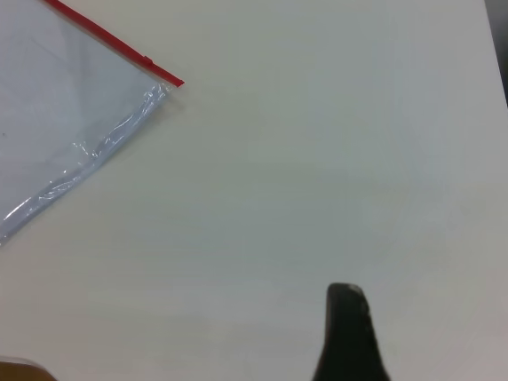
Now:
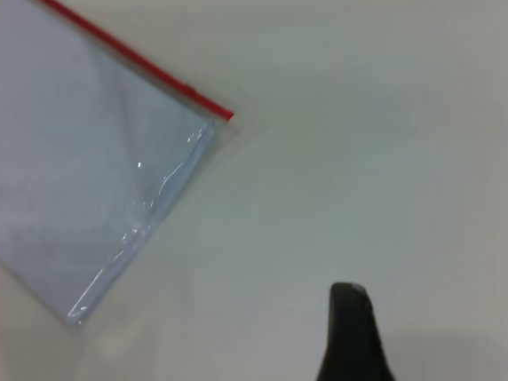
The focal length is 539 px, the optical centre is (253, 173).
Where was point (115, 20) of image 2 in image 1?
[89, 7]
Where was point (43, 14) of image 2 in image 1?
out of view
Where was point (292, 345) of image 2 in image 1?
[209, 271]
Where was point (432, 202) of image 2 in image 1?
[342, 173]
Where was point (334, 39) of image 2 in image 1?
[275, 48]
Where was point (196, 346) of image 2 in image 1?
[118, 265]
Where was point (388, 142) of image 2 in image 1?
[311, 126]
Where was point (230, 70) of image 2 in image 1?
[184, 57]
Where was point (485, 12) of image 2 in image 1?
[394, 48]
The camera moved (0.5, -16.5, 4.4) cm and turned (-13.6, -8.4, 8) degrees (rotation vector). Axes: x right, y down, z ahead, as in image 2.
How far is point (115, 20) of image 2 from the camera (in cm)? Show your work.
Same point in image 1: (89, 7)
Lens distortion: small
Without the rotation = (89, 7) rotated by (13.6, 8.4, -8) degrees = (128, -115)
Disparity in y = -115 - 20 = -135 px
Pixels from centre = -115 - 173 = -288 px
Depth = (focal length * move down - pixels from centre * move ahead) / disparity = (539 * (-16.5) - (-288) * 4.4) / (-135) = (-8893.5 - (-1267.2)) / (-135) = -7626.3 / (-135) = 56.5 cm
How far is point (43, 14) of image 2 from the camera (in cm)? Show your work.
Same point in image 1: out of view, so can't triangulate
Depth by eye ~ 57.4 cm
